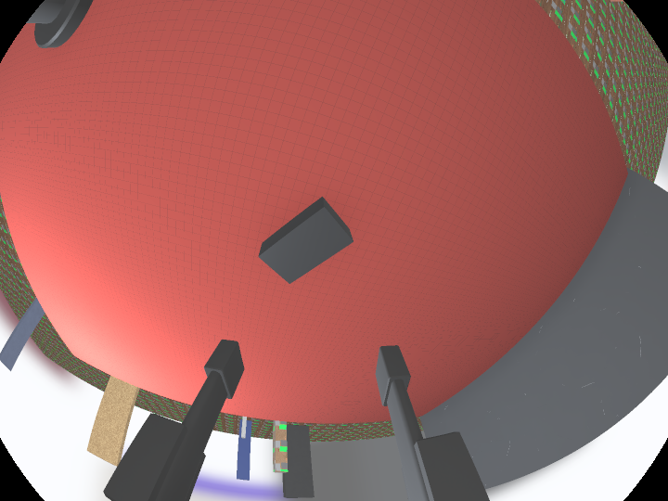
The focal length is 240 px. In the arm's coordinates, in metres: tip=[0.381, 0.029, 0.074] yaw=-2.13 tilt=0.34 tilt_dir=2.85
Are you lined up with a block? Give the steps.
Block: at (305, 241)
Going straight down, the gripper lands at: (305, 259)
Gap right in the picture ~ 0.001 m
Gap up in the picture ~ 0.016 m
Picture right, in the arm's axes = (cos(yaw), sin(yaw)) = (cos(-2.13), sin(-2.13)) = (-0.531, -0.848)
Picture up, in the arm's axes = (-sin(yaw), cos(yaw)) = (0.848, -0.531)
Move = gap right * picture right + gap up * picture up = 0.001 * (-0.531, -0.848) + 0.016 * (0.848, -0.531) = (0.013, -0.009) m
New position = tip + move = (0.381, 0.029) + (0.013, -0.009) = (0.394, 0.020) m
Length of the move = sqrt(0.013**2 + (-0.009)**2) = 0.016 m
Lined up (within 0.02 m)? 0.016 < 0.02, so yes
